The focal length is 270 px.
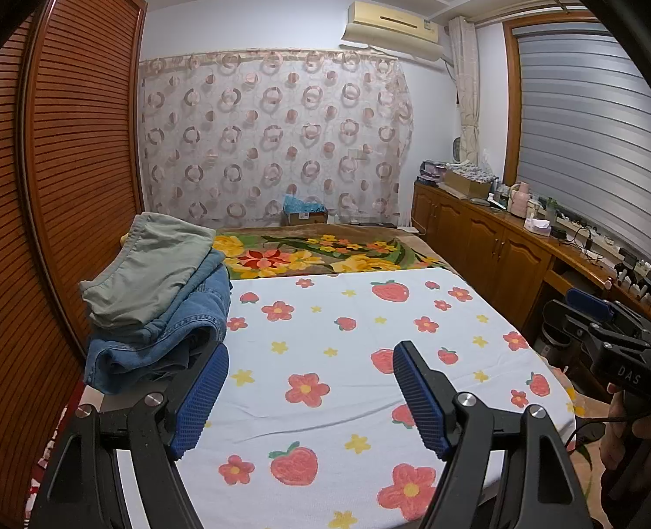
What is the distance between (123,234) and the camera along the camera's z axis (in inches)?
39.62

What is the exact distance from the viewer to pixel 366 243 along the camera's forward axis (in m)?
1.54

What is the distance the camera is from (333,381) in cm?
33.4

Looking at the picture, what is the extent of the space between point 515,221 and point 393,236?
2.798ft

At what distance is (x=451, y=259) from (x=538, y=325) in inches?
34.22

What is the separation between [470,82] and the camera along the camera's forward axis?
1783mm

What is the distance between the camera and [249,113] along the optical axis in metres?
1.94

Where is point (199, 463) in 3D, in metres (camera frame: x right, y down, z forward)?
(-0.131, 0.211, 0.206)

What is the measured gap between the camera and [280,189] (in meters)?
2.25

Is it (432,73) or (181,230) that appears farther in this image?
(432,73)

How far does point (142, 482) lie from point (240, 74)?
2.50m

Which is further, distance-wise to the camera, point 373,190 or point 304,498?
point 373,190

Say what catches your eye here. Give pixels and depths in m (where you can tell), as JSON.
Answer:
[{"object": "slatted wooden wardrobe", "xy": [56, 202]}, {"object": "strawberry-print sheet", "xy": [352, 333], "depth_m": 0.425}]

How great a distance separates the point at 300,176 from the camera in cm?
223.6

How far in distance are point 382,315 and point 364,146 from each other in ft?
6.87

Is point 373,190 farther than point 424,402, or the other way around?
point 373,190

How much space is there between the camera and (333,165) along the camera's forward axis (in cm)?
224.3

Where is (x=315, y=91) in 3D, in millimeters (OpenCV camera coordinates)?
(-62, -1481, 1961)
